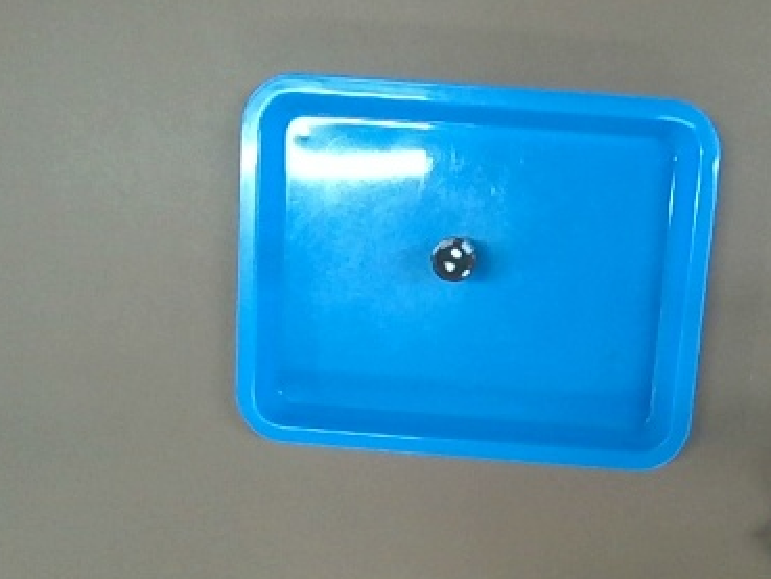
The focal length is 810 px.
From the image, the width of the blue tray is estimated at 33.1 cm.
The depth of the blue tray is 55.6 cm.
